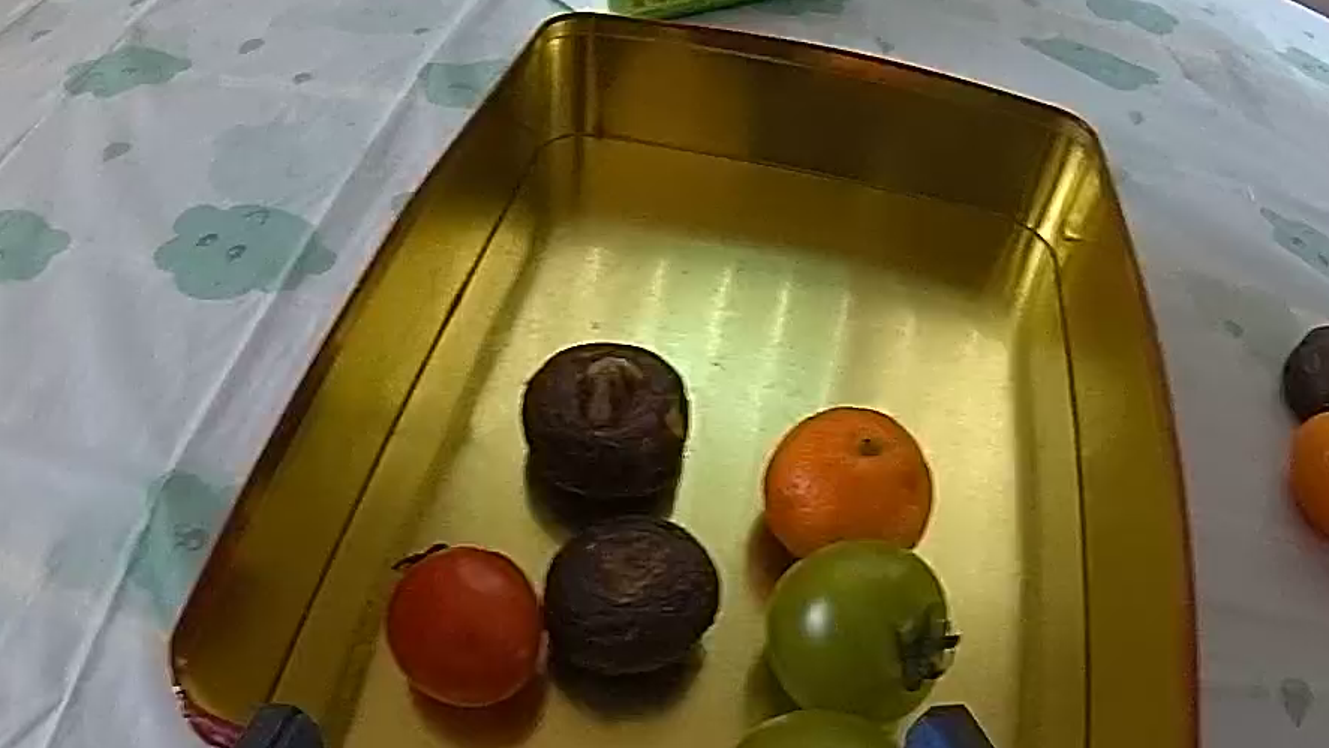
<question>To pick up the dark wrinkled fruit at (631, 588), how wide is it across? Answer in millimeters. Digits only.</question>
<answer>34</answer>
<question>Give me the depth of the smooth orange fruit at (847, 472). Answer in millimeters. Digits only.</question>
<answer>190</answer>
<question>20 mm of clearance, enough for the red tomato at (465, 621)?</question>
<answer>no</answer>
